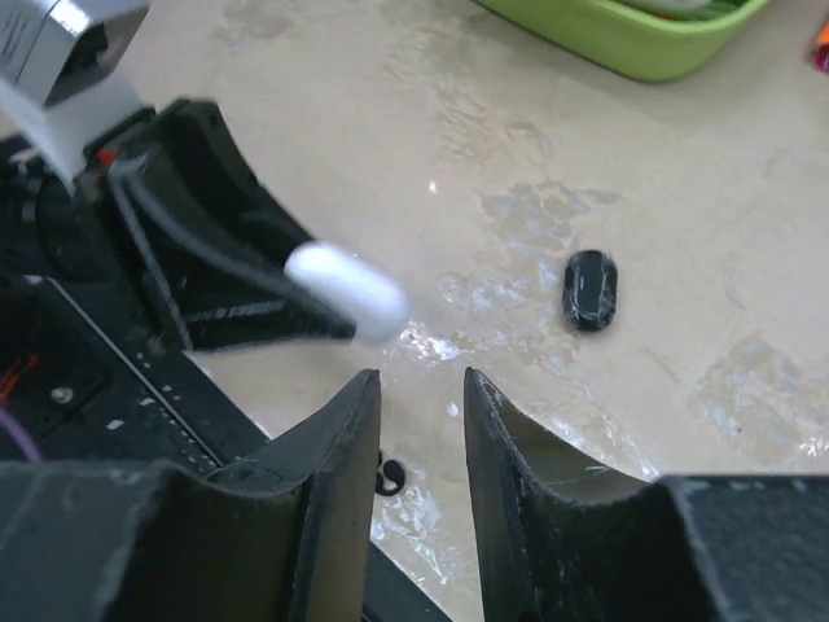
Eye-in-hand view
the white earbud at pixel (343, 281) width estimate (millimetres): 27
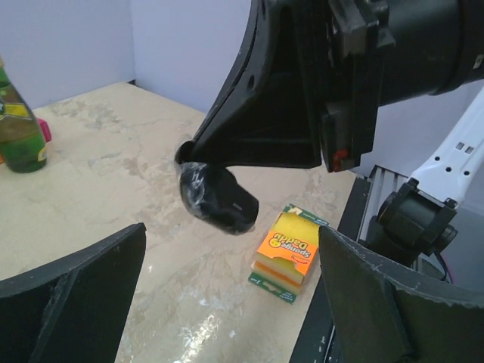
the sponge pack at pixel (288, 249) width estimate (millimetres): 70
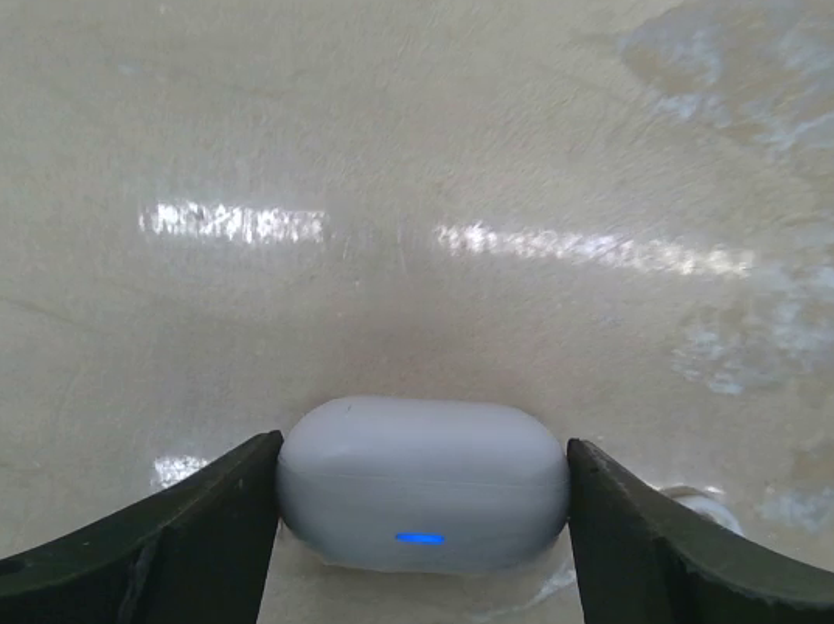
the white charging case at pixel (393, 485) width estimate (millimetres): 37
